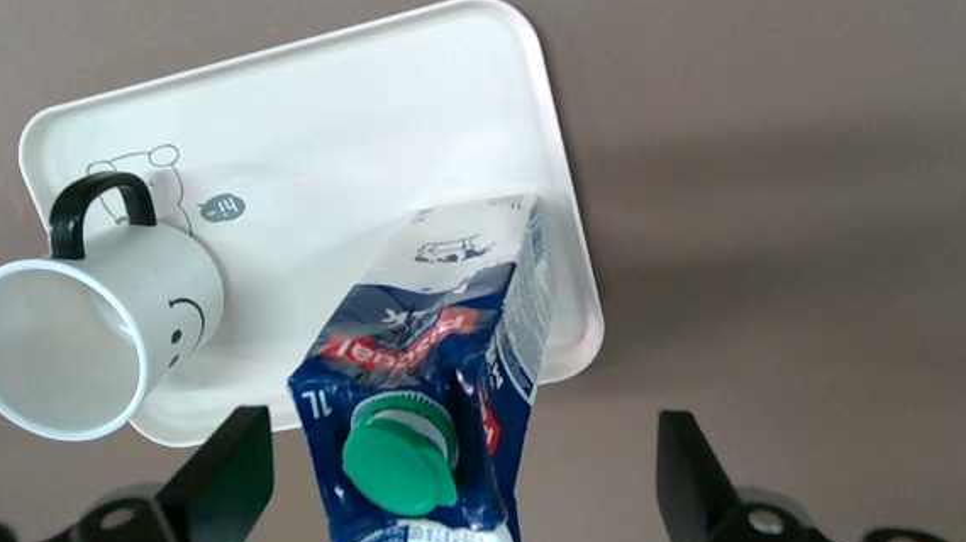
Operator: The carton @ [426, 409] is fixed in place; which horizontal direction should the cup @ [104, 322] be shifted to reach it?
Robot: right
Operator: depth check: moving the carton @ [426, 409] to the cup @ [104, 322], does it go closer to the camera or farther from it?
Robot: farther
